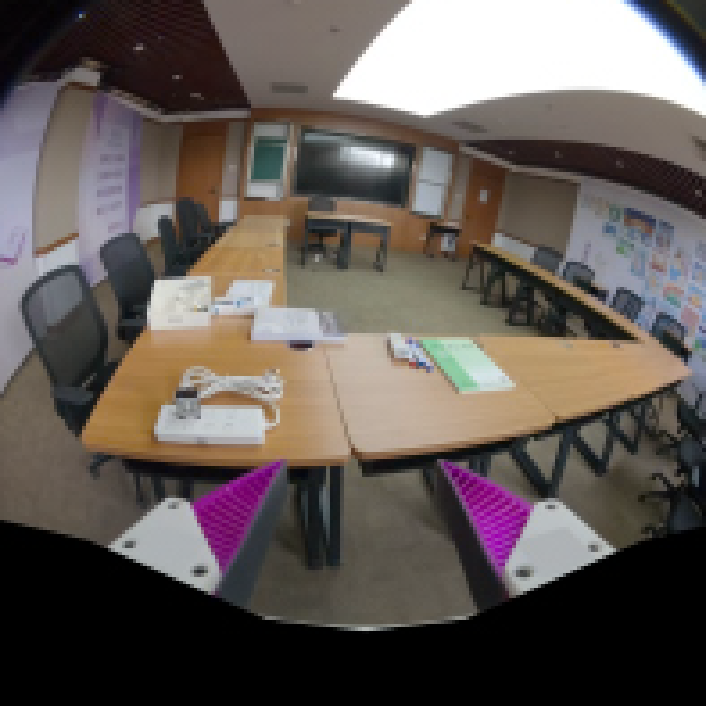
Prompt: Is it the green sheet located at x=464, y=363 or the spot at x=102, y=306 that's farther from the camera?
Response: spot at x=102, y=306

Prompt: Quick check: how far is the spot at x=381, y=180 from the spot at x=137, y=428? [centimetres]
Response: 611

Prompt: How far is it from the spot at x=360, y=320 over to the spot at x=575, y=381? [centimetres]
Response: 218

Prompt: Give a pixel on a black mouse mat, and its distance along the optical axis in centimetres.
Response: black mouse mat not visible

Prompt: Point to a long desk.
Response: x=568, y=299

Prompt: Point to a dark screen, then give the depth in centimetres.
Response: x=353, y=166, 517 centimetres

